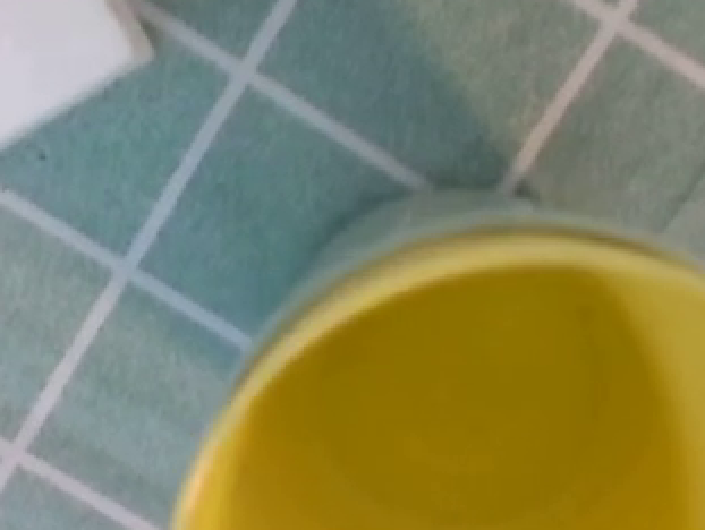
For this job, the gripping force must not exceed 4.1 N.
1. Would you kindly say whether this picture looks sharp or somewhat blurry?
Somewhat blurry
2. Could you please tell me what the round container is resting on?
A blue-green surface with grid lines
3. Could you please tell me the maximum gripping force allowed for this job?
4.1 N
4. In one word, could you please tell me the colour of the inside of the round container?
Yellow
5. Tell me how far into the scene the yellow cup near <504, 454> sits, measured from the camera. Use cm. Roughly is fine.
23 cm
